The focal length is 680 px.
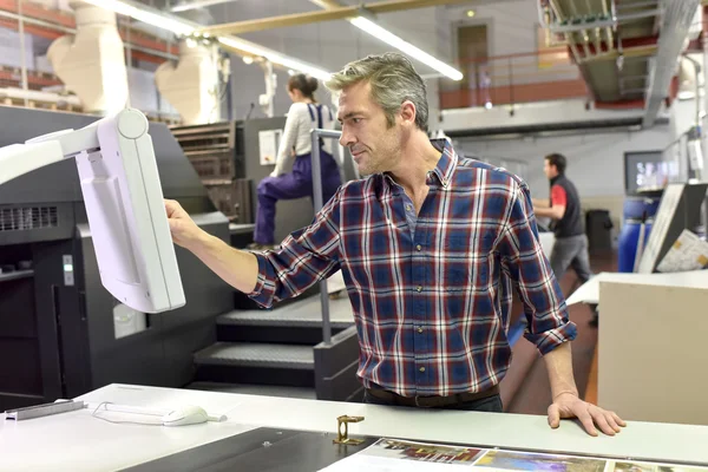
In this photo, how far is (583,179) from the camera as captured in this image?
15492 mm

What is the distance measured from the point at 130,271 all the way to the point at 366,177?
0.76 meters

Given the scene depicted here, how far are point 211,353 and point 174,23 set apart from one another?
143 inches

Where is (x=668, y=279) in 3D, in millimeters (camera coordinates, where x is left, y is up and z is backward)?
(-1305, -179, -2828)

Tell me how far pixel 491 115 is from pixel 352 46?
11.0ft

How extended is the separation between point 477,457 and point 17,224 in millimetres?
2466

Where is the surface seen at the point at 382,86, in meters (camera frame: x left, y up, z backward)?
(-0.06, 0.33, -1.53)

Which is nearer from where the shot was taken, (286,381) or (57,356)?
(57,356)

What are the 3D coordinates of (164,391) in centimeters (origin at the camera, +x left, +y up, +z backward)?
(51, -42, -183)

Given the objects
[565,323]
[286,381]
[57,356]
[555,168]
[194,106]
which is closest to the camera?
[565,323]

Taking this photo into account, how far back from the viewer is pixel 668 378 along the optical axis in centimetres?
248

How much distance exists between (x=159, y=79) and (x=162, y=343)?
576cm

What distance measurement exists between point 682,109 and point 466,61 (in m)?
7.70

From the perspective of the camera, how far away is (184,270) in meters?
3.94

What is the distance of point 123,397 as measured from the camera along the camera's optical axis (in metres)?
1.79

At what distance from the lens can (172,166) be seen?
4020mm

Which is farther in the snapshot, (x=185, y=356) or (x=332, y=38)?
(x=332, y=38)

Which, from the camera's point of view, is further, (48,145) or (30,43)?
(30,43)

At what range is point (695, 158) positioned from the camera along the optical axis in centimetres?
600

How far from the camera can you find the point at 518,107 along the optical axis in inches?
552

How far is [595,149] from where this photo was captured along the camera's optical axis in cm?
1534

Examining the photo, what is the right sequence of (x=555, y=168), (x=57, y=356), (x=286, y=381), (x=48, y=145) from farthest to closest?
(x=555, y=168) > (x=286, y=381) > (x=57, y=356) > (x=48, y=145)

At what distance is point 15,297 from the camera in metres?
3.40
